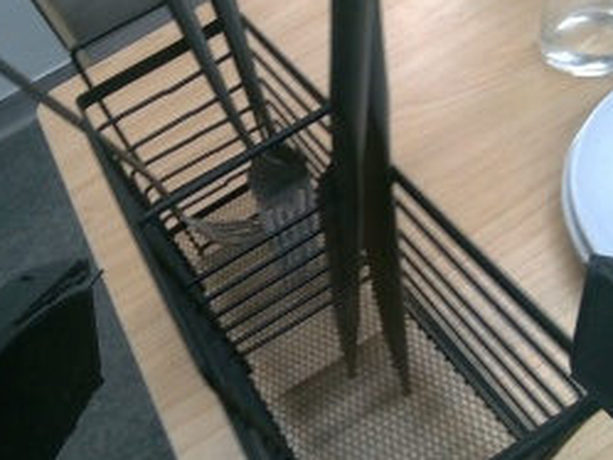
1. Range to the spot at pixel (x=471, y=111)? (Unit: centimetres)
35.1
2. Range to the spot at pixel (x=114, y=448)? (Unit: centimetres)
89.7
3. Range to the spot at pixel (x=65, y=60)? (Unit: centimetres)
146.6
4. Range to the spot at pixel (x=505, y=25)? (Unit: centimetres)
38.9
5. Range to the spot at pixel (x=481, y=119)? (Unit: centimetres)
34.5
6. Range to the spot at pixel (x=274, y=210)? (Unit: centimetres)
26.2
